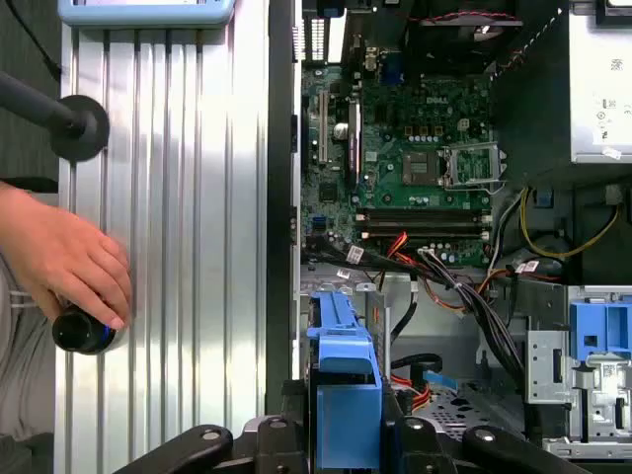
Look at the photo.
> Where along the depth axis is the point at (490, 127), counting from the camera?
[A] 0.474 meters
[B] 0.259 meters
[A]
> How far back from the lens is the point at (500, 122)?
[A] 0.942 meters
[B] 0.459 meters
[B]
> How much depth separates the point at (541, 292) from the point at (336, 51)?
[A] 0.082 meters
[B] 0.052 meters
[A]
> how far away is the point at (82, 450) from the camera in this shot
[A] 0.482 meters
[B] 0.308 meters
[C] 0.197 meters
[D] 0.126 meters
[A]
> What's the range from the camera to the point at (268, 262)?
[A] 0.198 meters
[B] 0.125 meters
[C] 0.496 meters
[D] 0.313 meters
[D]
> From the camera, how far is the point at (173, 84)?
[A] 0.227 meters
[B] 0.335 meters
[C] 0.496 meters
[D] 0.154 meters
[C]
